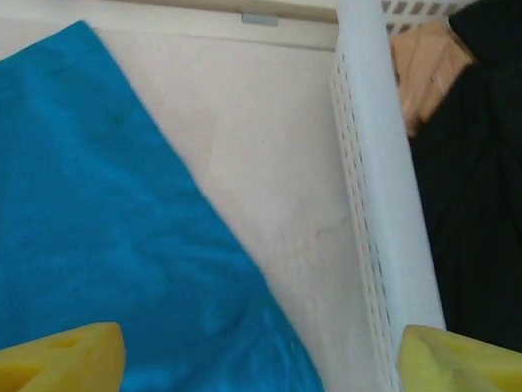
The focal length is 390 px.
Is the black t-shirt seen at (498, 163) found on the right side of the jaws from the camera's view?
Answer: yep
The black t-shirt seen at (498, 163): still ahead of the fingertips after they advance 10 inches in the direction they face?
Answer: nope
